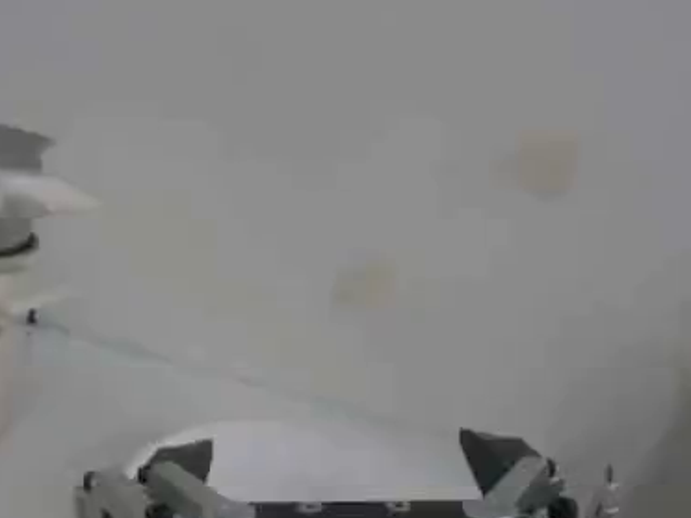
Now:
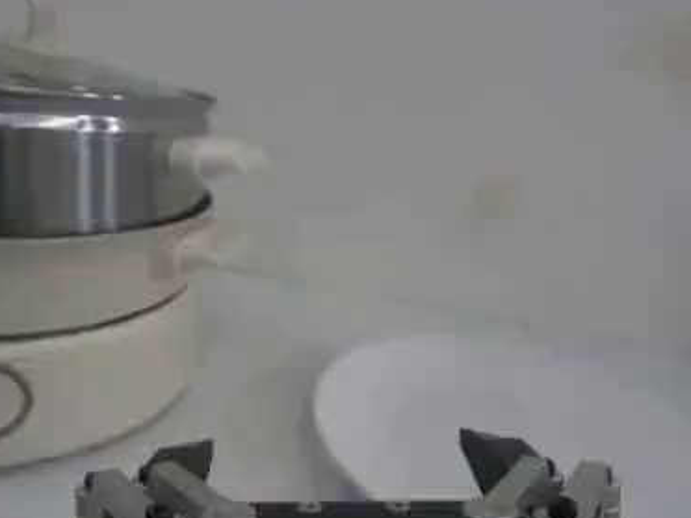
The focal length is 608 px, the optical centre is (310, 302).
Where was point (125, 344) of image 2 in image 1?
out of view
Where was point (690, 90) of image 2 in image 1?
[551, 205]
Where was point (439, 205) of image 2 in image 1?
[314, 289]
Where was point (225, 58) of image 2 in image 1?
[112, 119]
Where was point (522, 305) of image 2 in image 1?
[391, 398]
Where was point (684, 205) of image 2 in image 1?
[546, 312]
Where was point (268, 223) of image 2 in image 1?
[138, 290]
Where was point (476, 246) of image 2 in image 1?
[349, 334]
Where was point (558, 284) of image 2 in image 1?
[427, 380]
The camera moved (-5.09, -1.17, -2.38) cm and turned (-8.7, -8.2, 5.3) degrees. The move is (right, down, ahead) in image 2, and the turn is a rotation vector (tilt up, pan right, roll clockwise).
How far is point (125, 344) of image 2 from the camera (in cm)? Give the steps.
Same point in image 1: out of view, so can't triangulate
Depth ≈ 38.0 cm
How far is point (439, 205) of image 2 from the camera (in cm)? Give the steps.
Same point in image 1: (314, 289)
Lens distortion: small
Without the rotation = (314, 289) rotated by (8.7, 8.2, -5.3) degrees = (397, 190)
Disparity in x = 397 - 439 = -42 px
Pixels from centre = 397 - 310 = 87 px
Depth = (focal length × move right - pixels from centre × move ahead) / disparity = (608 × (-5.09) - 87 × (-2.38)) / (-42) = (-3094.72 - (-207.06)) / (-42) = -2887.66 / (-42) = 68.8 cm
